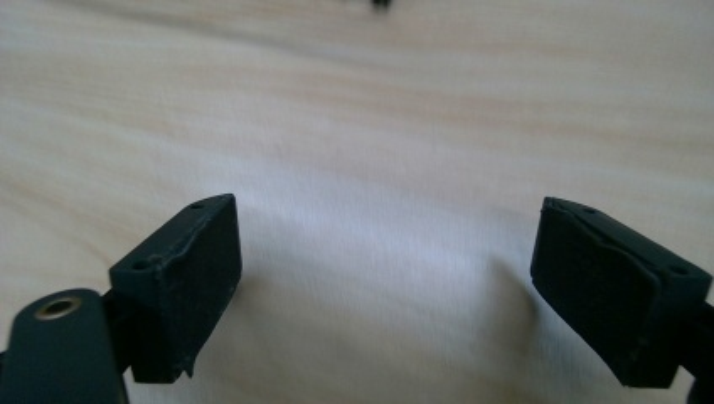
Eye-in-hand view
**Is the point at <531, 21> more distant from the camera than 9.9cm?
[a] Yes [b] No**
[a]

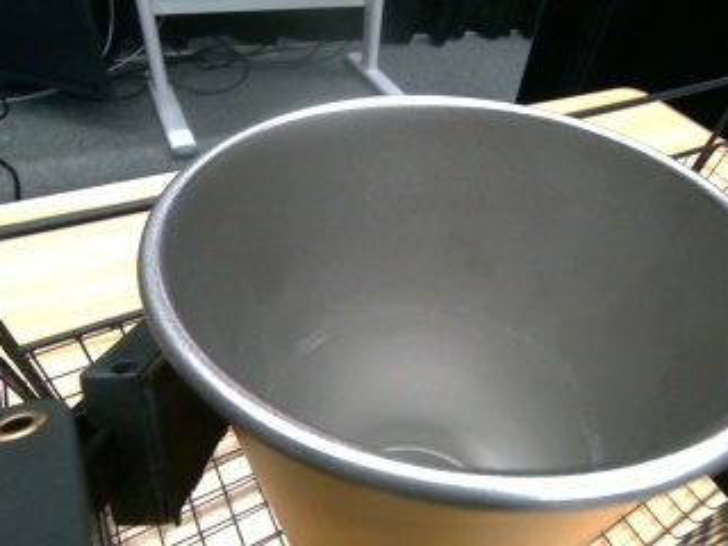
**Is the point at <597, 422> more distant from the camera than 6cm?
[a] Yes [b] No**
[a]

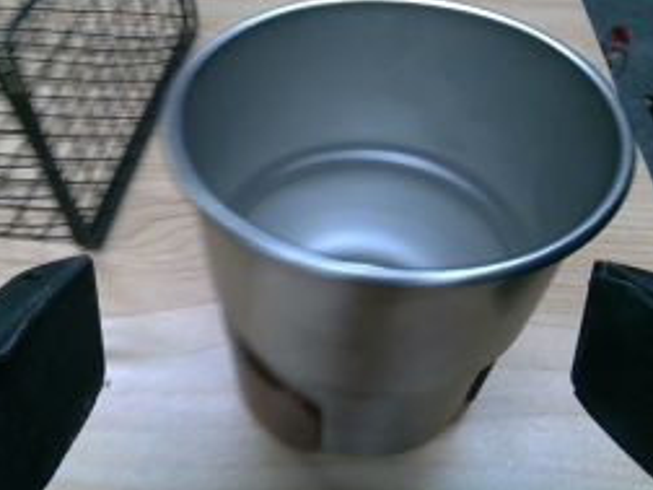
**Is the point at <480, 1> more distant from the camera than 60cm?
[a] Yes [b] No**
[b]

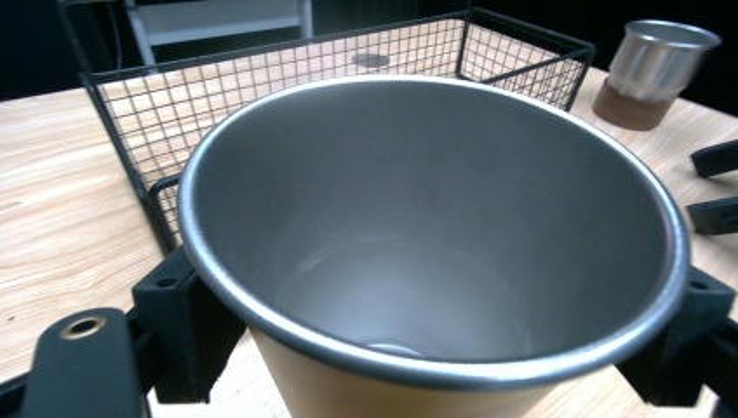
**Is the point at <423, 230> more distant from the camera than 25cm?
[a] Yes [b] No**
[b]

